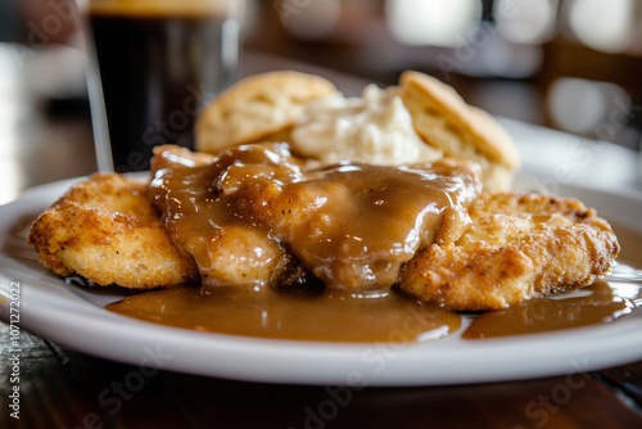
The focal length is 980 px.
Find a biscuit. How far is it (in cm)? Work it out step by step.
Position in the image: (257, 108)
Edge pixels: (197, 136), (324, 78)
Span in pixels = √((324 − 197)² + (136 − 78)²) = 140 px
True span ≈ 6.0 cm
Depth = focal length × true span / span in pixels = 980 × 6.0 / 140 = 42.0 cm
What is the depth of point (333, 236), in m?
0.257
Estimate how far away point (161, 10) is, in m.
0.425
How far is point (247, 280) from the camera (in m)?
0.256
